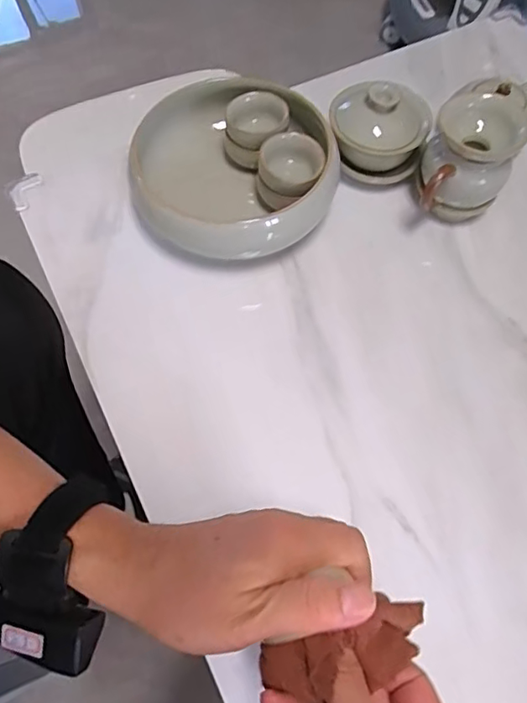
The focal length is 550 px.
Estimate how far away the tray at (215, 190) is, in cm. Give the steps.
Edges: (128, 168), (339, 168)
Real size ≈ 20.3 cm
Size in the image = 339 − 128 = 211 px
Distance from the camera = focal length × real size / size in the image = 550 × 20.3 / 211 = 52.9 cm
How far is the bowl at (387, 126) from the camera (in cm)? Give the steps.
Edges: (382, 80), (382, 186)
Real size ≈ 10.5 cm
Size in the image = 186 − 80 = 106 px
Distance from the camera = focal length × real size / size in the image = 550 × 10.5 / 106 = 54.5 cm
